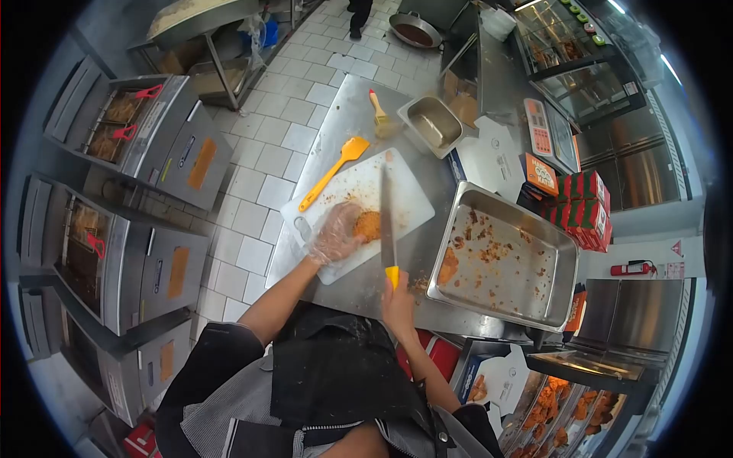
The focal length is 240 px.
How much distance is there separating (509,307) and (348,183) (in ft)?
2.02

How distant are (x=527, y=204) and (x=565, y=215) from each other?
22.6cm

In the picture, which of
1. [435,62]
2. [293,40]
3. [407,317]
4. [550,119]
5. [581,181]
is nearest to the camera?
[407,317]

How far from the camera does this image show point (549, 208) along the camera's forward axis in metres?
0.67

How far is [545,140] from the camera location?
2.260ft

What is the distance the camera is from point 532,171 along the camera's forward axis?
599mm

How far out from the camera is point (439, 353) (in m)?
0.91

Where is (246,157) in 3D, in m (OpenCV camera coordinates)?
(-0.708, -0.483, 1.253)

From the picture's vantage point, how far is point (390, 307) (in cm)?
47.2

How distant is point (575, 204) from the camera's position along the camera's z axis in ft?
1.78

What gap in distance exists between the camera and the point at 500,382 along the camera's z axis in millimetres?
570

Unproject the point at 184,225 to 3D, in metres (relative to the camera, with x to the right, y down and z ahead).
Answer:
(-1.087, -0.068, 1.131)

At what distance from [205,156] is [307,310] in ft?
2.81

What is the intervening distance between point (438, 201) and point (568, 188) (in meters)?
0.52

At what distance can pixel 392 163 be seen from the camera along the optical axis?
0.62 metres

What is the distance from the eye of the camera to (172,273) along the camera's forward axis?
2.440 ft

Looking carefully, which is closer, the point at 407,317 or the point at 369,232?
the point at 407,317

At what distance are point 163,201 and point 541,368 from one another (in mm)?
2019

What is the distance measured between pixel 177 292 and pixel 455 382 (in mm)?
1163

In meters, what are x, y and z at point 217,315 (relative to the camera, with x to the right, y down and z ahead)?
(-0.855, 0.465, 1.145)

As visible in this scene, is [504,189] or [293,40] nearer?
[504,189]

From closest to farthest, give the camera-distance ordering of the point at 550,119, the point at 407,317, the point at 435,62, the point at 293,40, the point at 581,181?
the point at 407,317 → the point at 581,181 → the point at 550,119 → the point at 293,40 → the point at 435,62

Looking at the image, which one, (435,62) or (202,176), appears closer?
(202,176)
